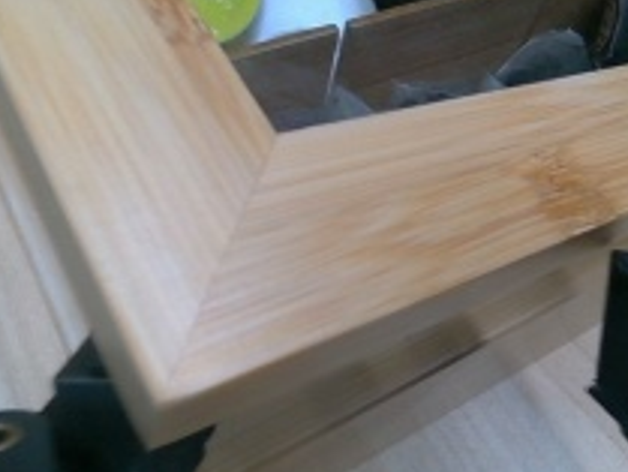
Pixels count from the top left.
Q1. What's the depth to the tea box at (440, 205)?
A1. 7.7 cm

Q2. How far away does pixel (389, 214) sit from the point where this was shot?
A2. 7.5 cm

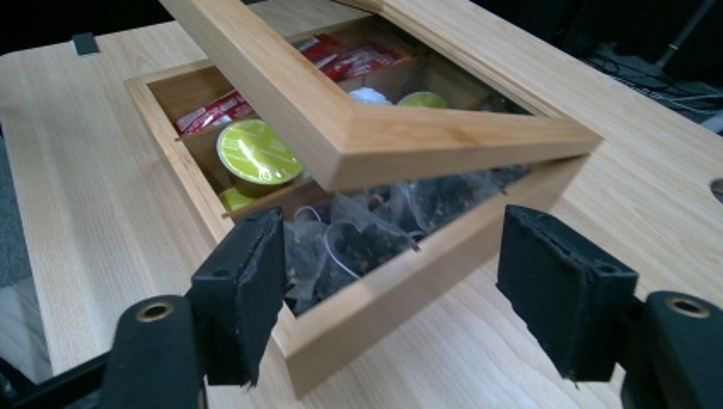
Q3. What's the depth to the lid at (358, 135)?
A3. 11.9 cm

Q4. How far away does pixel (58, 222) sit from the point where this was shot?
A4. 26.5 cm

